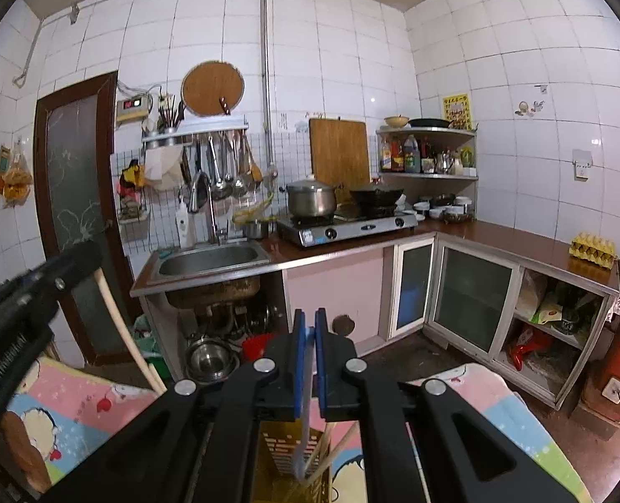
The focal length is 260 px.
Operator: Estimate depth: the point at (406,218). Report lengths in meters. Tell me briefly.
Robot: 1.33 meters from the camera.
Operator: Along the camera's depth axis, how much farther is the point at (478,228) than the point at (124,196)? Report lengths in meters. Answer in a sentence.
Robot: It's 0.30 meters farther away.
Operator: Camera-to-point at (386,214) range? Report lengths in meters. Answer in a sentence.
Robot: I'd say 1.37 meters.
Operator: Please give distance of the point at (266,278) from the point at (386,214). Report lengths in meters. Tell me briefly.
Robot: Looks like 0.73 meters.
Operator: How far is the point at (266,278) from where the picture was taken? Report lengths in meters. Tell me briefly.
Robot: 1.21 meters or so.
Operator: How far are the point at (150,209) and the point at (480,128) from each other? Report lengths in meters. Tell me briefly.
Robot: Straight line: 2.22 meters.
